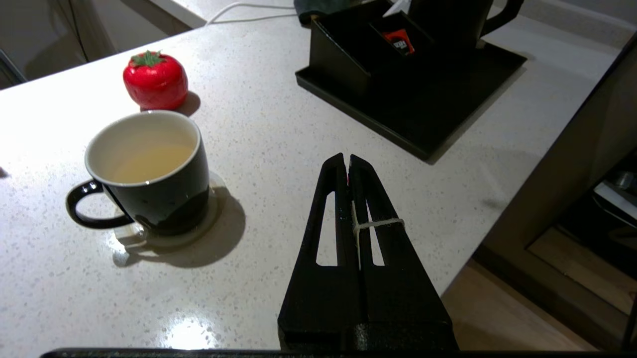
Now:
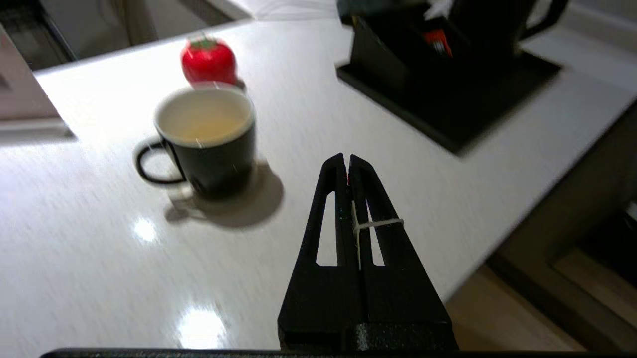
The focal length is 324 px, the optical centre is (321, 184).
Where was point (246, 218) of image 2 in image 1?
[204, 252]
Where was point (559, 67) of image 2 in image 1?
[525, 59]
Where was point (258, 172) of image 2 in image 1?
[216, 200]
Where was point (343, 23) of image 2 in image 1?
[302, 23]
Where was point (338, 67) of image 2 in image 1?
[298, 74]
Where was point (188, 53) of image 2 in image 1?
[130, 71]
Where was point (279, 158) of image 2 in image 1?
[239, 180]
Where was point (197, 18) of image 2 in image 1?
[150, 25]
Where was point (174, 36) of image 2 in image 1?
[129, 43]
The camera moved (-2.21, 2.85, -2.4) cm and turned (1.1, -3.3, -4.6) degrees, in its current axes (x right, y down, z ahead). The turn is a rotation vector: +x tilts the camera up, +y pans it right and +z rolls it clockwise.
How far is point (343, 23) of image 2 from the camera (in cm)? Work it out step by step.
Same point in image 1: (302, 23)
Lens distortion: small
With the camera's turn undone = (302, 23) rotated by (-1.1, 3.3, 4.6) degrees = (333, 31)
Disparity in x = 333 - 343 = -10 px
Pixels from centre = 333 - 321 = 12 px
Depth = (focal length * move right - pixels from centre * move ahead) / disparity = (324 * (-2.21) - 12 * (-2.4)) / (-10) = (-716.04 - (-28.8)) / (-10) = -687.24 / (-10) = 68.7 cm
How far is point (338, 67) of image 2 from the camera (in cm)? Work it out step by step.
Same point in image 1: (298, 74)
Lens distortion: small
With the camera's turn undone = (298, 74) rotated by (-1.1, 3.3, 4.6) degrees = (325, 80)
Disparity in x = 325 - 338 = -13 px
Pixels from centre = 325 - 321 = 4 px
Depth = (focal length * move right - pixels from centre * move ahead) / disparity = (324 * (-2.21) - 4 * (-2.4)) / (-13) = (-716.04 - (-9.6)) / (-13) = -706.44 / (-13) = 54.3 cm
